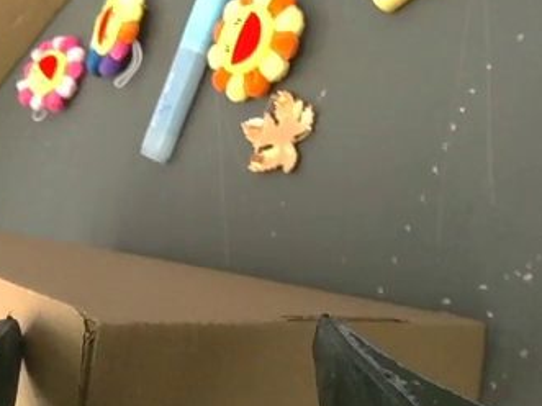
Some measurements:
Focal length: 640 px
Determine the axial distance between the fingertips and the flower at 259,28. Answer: 0.237 meters
